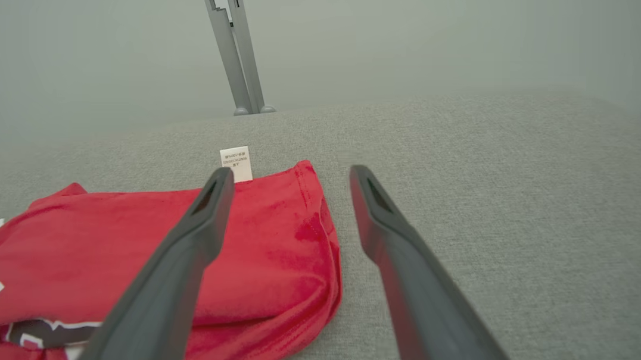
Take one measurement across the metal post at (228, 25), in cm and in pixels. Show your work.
True size ≈ 7.9 cm
Edges: (212, 29), (246, 21)
Size in the image = sqrt((246 - 212)^2 + (29 - 21)^2) = 35 px
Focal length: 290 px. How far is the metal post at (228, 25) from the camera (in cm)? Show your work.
Depth = focal length * true size / size in the image = 290 * 7.9 / 35 = 65.5 cm
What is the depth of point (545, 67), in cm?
61.1
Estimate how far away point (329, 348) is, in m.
0.163
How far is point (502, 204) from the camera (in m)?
0.223
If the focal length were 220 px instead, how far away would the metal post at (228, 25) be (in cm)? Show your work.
Depth = focal length * true size / size in the image = 220 * 7.9 / 35 = 49.7 cm
